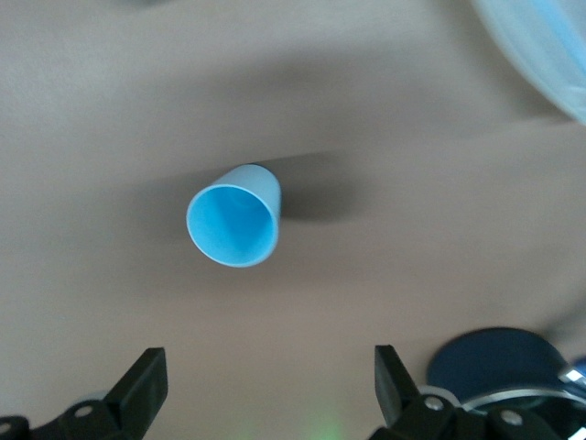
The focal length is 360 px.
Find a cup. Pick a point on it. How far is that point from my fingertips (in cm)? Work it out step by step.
Where the fingertips would meet: at (271, 350), depth ~ 16.4 cm
Cup: at (233, 215), depth ~ 36.5 cm
Forward = object depth - fingertip depth = 36.5 - 16.4 = 20.1 cm
Right of the fingertips ~ -5.3 cm
Down from the fingertips ~ -6.5 cm
Straight-line distance = sqrt(forward**2 + right**2 + down**2) = sqrt(20.1**2 + (-5.3)**2 + (-6.5)**2) = 21.8 cm
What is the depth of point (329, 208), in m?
0.36
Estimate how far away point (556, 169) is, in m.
0.32
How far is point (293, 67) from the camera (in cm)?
30.7
